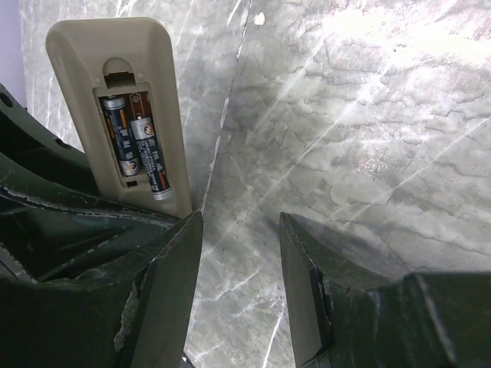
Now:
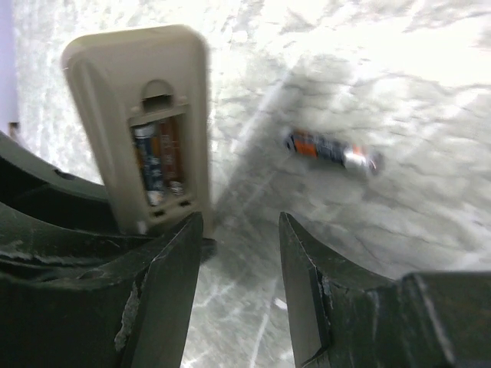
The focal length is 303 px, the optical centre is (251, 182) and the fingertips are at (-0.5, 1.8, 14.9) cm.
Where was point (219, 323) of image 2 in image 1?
[231, 319]
